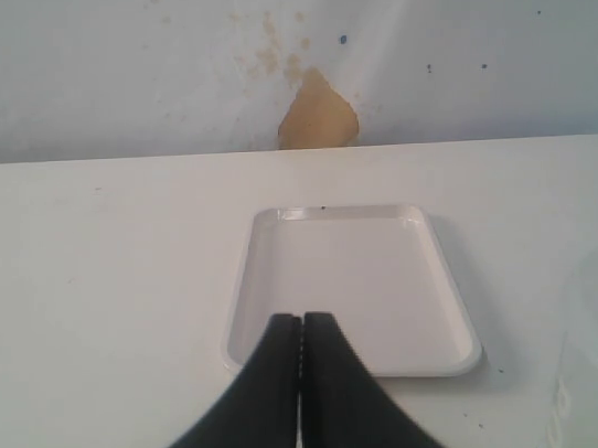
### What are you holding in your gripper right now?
The gripper doesn't appear to be holding anything.

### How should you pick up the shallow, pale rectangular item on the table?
Grip its raised rim and keep it level

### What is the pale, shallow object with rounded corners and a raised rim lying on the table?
A tray

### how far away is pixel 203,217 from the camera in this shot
The picture puts pixel 203,217 at a depth of 0.57 metres.

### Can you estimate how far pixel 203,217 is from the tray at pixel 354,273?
The tray at pixel 354,273 and pixel 203,217 sit about 0.18 metres from each other.

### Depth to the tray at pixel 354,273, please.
From where the picture was taken, the tray at pixel 354,273 is about 0.47 metres away.

